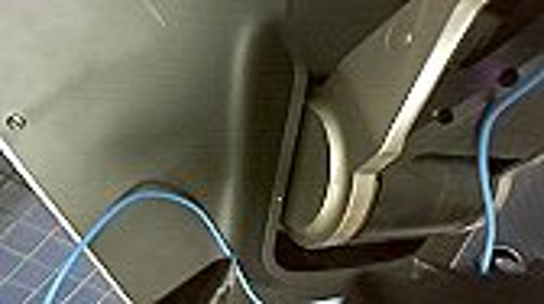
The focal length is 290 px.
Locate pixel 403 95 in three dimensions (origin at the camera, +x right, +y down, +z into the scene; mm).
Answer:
(71, -34, 152)

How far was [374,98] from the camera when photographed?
0.551 ft

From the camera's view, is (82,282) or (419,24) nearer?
(419,24)

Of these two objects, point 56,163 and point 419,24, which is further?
point 56,163

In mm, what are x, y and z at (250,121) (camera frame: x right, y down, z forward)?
(-13, -31, 230)

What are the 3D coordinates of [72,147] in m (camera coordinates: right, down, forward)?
(-0.130, -0.008, 0.193)

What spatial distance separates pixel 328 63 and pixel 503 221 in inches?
47.27

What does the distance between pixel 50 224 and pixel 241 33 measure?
489 millimetres

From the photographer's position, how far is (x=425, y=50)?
14.1 cm

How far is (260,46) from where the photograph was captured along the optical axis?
8.80 inches

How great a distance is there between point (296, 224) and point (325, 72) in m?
0.156

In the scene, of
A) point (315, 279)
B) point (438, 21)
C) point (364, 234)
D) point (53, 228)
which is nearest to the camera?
point (438, 21)

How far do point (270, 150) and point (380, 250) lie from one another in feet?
0.624

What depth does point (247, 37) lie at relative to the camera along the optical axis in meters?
0.225

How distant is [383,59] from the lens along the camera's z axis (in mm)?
162

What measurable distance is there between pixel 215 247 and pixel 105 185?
10.0cm

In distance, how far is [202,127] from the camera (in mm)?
225

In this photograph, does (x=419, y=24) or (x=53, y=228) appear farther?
(x=53, y=228)

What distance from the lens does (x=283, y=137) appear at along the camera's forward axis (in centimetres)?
21.4

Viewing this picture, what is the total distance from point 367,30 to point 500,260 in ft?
3.879

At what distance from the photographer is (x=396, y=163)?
0.188 metres

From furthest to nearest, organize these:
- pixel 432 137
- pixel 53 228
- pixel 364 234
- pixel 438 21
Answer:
pixel 53 228, pixel 364 234, pixel 432 137, pixel 438 21

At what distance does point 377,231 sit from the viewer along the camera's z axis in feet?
0.666
